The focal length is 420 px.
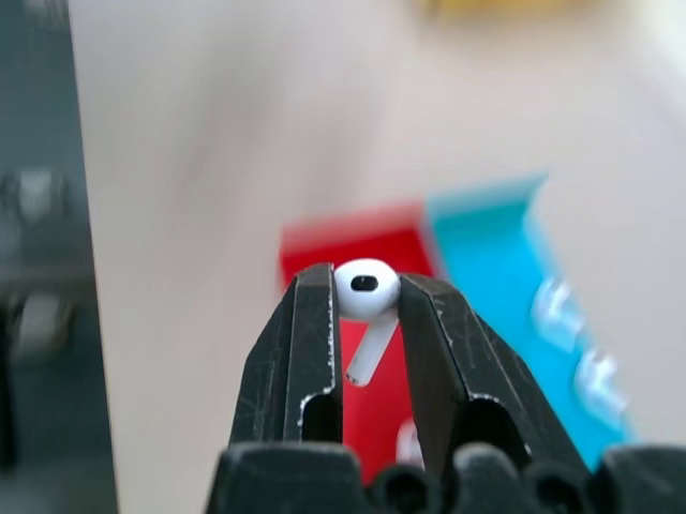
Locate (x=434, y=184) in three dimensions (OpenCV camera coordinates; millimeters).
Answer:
(57, -42, 249)

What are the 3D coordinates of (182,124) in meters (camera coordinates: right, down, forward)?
(-0.096, -0.082, 0.262)

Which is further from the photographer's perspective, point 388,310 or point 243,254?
point 243,254

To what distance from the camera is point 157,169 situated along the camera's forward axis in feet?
0.814

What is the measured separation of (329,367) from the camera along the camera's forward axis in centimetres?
6.1

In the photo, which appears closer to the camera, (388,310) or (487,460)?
(487,460)

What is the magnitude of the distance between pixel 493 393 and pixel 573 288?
19.7 centimetres

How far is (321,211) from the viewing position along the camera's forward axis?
240 millimetres

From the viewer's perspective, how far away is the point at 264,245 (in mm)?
229

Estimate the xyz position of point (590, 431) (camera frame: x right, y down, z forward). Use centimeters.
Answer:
(12.1, 8.3, 20.0)

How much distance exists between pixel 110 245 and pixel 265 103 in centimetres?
12.8

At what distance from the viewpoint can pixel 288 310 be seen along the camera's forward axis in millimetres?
75

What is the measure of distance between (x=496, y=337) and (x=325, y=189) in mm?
187

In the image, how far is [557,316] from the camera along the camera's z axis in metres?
0.220

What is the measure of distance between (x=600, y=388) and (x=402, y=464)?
0.656 ft

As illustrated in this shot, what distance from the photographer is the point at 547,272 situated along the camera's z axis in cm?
23.0

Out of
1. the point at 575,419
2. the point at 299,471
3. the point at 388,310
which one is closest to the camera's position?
the point at 299,471

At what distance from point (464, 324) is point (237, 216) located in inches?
7.33

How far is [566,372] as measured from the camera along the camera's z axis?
21.1 cm

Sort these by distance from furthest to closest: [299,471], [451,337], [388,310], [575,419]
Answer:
1. [575,419]
2. [388,310]
3. [451,337]
4. [299,471]

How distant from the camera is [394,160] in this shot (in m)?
0.256

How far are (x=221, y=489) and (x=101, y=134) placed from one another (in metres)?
0.269

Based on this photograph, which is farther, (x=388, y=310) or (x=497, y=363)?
(x=388, y=310)
